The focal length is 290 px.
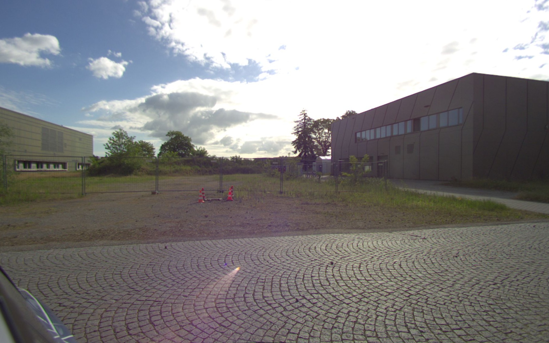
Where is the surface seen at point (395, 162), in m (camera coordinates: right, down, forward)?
(16.12, -0.98, 36.81)

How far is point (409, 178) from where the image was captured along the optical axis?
34.3 meters

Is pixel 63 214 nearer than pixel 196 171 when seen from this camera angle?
Yes

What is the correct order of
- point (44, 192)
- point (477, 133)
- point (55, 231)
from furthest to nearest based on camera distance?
1. point (477, 133)
2. point (44, 192)
3. point (55, 231)

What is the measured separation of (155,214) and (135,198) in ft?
18.4

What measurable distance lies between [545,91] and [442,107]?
954 centimetres

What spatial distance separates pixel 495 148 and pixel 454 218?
77.4ft

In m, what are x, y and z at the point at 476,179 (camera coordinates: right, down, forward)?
(15.88, 0.64, 21.97)

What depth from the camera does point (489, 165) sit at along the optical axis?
26.7 metres

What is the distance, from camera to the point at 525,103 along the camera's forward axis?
27798 mm

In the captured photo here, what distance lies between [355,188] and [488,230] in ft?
37.5

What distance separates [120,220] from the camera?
8.21 metres

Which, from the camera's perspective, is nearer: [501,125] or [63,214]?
[63,214]

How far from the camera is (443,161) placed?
29.5 metres

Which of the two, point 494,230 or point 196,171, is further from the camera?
point 196,171

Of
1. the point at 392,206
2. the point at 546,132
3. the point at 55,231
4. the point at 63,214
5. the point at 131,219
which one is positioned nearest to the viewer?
the point at 55,231

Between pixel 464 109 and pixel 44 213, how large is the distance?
32124 mm

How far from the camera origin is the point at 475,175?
86.7ft

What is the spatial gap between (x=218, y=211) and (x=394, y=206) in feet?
23.0

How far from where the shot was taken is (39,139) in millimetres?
52937

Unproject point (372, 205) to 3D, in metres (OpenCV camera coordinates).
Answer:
(4.36, 1.42, 12.12)

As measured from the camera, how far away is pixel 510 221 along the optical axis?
829cm

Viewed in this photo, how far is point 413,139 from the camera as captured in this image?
111ft
